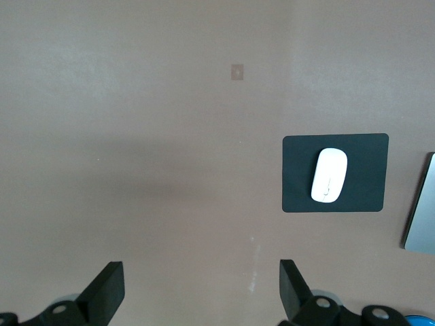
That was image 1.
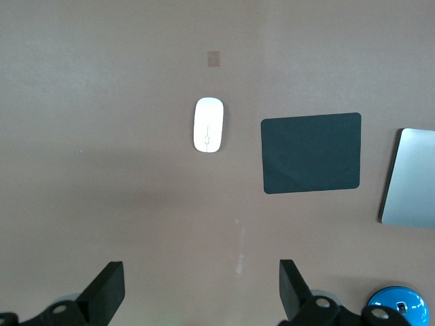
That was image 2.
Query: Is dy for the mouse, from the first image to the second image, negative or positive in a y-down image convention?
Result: Negative.
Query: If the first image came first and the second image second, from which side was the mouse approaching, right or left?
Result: Right.
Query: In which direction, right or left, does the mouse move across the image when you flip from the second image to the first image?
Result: Right.
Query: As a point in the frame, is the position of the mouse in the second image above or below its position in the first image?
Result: Above.
